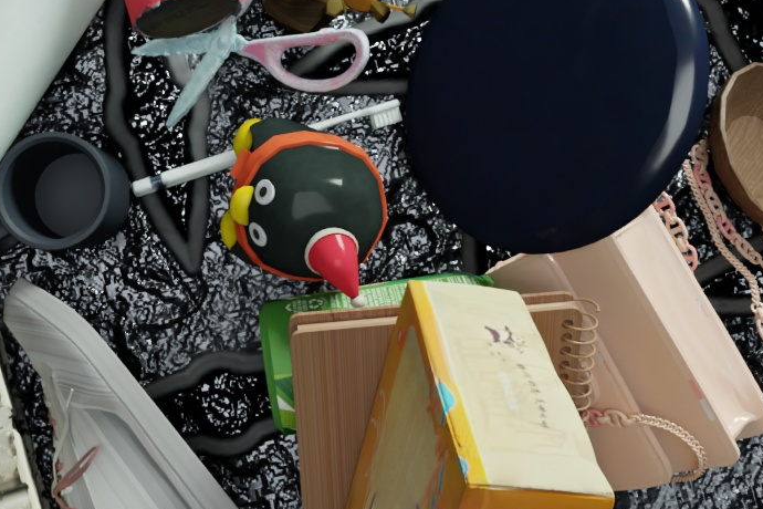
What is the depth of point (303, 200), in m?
0.570
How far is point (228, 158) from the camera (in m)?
0.669
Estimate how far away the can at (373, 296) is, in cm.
62.6
